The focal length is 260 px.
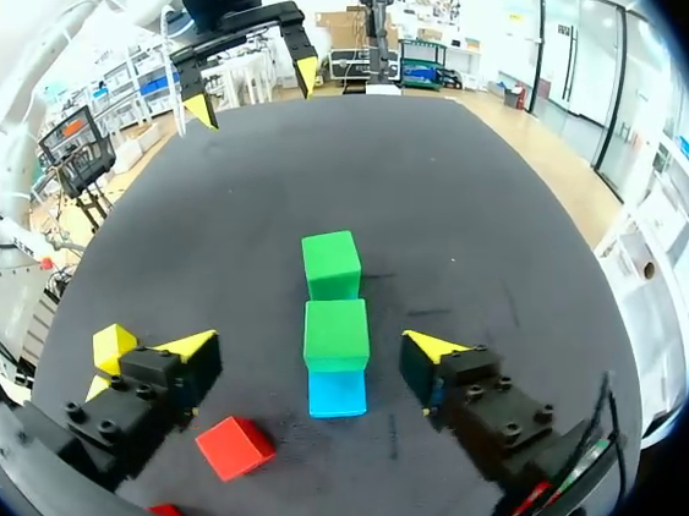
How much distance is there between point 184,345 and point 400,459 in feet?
0.447

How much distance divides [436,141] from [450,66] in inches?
168.57

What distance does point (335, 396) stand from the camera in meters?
0.122

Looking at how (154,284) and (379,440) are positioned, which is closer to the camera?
(379,440)

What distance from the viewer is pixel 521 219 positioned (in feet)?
0.805

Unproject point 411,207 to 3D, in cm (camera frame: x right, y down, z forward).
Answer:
(7.0, -5.2, 25.7)

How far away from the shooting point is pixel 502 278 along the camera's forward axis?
199mm

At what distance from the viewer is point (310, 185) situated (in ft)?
0.939

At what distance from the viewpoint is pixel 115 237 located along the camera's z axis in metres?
0.242

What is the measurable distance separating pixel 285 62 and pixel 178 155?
3.576 metres

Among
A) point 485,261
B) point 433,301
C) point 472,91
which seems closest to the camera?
point 433,301

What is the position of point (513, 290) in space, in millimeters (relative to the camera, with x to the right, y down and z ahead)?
(148, 30, 191)

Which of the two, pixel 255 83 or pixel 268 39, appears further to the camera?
pixel 268 39

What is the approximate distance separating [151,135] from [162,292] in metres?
3.278

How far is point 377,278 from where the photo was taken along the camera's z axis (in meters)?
0.205

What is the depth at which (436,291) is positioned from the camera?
0.639 feet

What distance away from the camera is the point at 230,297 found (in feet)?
0.637

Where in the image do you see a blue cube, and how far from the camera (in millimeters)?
(337, 391), 124 millimeters
